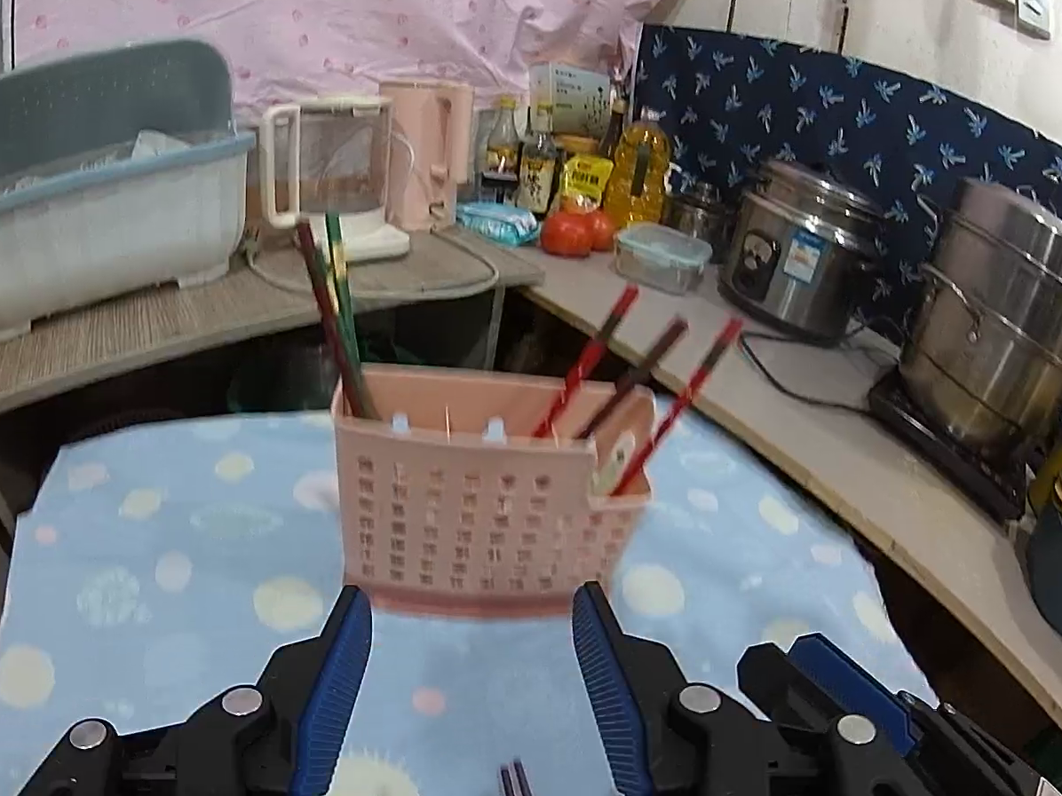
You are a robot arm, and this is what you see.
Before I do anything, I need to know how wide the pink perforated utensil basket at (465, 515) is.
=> 178 mm.
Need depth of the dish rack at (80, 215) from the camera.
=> 432 mm.
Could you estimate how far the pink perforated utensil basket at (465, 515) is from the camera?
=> 305 mm.
